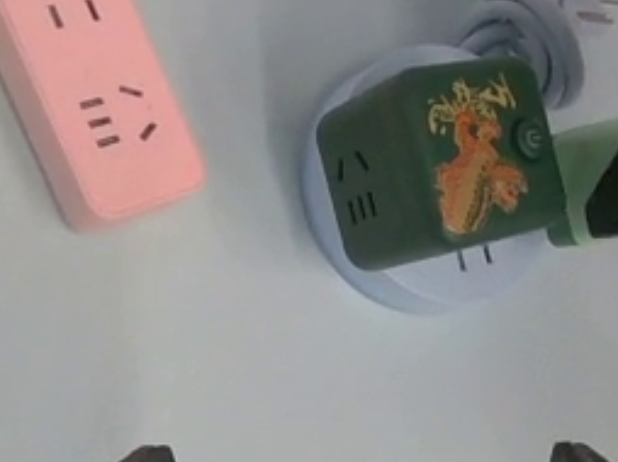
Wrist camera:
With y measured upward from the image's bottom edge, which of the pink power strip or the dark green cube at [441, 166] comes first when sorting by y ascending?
the dark green cube
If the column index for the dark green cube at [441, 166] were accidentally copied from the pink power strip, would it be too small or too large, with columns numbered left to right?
too small
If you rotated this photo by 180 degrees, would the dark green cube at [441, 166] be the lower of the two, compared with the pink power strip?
no
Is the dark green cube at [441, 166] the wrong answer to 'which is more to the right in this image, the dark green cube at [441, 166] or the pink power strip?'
no
